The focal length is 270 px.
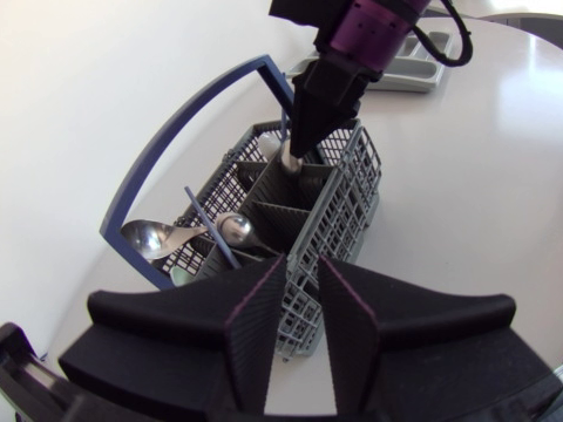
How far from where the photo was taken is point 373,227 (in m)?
0.30

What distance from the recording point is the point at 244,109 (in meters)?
0.68

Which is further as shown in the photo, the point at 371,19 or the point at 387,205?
the point at 387,205

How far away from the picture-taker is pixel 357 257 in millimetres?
285

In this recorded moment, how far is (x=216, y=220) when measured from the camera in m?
0.24

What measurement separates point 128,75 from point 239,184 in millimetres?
499

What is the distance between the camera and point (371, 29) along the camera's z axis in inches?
5.71

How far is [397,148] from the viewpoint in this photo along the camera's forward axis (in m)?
0.35

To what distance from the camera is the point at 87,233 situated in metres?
0.55

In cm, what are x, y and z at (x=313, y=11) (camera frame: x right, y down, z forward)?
(2.1, -14.7, 15.5)

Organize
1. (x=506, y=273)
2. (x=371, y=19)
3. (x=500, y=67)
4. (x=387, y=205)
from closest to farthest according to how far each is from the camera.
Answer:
(x=371, y=19), (x=506, y=273), (x=387, y=205), (x=500, y=67)

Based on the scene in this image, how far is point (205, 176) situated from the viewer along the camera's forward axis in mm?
546

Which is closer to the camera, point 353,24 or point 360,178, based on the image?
point 353,24

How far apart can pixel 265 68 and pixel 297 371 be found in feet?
0.99

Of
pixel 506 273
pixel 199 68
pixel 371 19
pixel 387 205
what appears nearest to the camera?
pixel 371 19

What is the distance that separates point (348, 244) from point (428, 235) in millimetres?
92

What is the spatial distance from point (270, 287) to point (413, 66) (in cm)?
53.2

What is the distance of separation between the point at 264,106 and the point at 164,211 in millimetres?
355

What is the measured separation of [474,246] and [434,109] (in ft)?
0.84

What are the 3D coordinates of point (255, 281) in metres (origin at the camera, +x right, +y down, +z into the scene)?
(-0.007, 0.019, 0.070)

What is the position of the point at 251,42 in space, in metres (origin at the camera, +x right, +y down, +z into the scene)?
(-0.109, -0.553, 0.751)

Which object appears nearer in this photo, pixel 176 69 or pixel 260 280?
pixel 260 280

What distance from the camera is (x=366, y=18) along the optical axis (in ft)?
0.46
